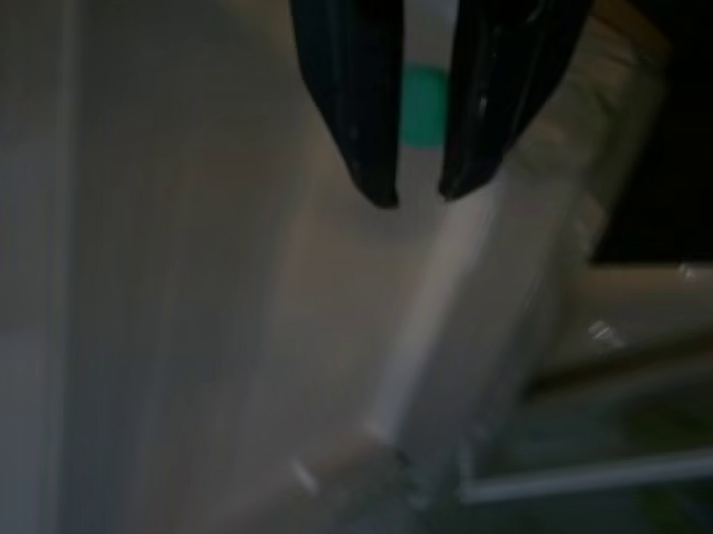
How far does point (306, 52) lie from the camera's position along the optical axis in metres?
0.076

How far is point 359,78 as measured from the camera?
0.073 meters

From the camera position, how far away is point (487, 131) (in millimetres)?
82

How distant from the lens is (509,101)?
7.7 centimetres

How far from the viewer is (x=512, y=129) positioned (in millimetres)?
82

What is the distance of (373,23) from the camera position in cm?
6.9
